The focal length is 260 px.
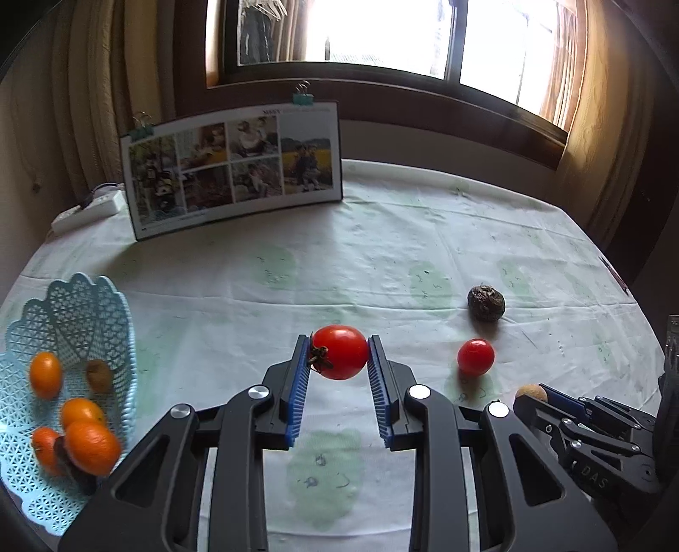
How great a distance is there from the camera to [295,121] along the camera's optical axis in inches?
11.26

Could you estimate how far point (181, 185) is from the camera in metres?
0.267

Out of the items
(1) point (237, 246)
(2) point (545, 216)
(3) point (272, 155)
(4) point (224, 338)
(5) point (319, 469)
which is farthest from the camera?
(2) point (545, 216)

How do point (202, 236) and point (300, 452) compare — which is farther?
point (202, 236)

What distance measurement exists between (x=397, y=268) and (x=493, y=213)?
0.848 feet

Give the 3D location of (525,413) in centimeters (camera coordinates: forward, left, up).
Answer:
(13.1, -13.5, -9.6)

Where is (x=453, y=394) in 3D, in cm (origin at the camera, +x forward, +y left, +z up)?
(16.5, -8.5, -8.5)

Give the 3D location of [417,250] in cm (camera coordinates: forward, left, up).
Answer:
(28.5, -9.1, 3.2)

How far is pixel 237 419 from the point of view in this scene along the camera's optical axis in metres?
0.062

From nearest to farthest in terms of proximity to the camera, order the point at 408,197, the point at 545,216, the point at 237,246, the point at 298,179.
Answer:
1. the point at 237,246
2. the point at 298,179
3. the point at 408,197
4. the point at 545,216

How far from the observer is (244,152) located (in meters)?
0.281

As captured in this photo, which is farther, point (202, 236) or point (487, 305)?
point (202, 236)

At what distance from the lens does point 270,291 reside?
0.744 feet

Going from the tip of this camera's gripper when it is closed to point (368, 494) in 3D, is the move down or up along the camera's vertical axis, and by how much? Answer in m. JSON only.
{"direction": "down", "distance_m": 0.092}

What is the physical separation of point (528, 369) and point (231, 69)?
96.6 cm

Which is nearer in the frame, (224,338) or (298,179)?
(224,338)

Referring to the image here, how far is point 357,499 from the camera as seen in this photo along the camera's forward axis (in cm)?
11.1

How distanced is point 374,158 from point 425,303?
0.567 metres

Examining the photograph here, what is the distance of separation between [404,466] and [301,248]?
22.3cm

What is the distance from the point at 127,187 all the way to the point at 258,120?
0.620ft

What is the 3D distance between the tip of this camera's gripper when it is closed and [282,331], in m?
0.079

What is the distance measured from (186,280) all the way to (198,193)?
0.400 ft

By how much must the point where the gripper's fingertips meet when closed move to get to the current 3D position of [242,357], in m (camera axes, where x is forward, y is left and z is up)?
(0.046, 0.070, -0.023)

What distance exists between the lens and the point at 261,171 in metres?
0.300

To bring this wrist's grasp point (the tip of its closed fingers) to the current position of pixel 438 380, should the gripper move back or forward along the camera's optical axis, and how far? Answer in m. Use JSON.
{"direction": "forward", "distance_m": 0.043}

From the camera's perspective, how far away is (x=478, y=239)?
1.034 ft

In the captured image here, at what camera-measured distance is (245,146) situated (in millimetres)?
278
